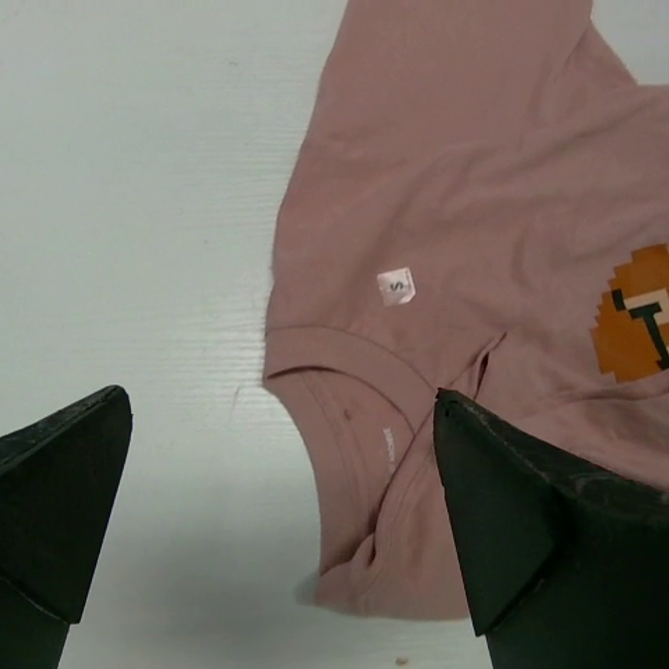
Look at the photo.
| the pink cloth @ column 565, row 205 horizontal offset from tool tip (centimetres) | right by 16.9 |
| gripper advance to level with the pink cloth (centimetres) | 19.7 |
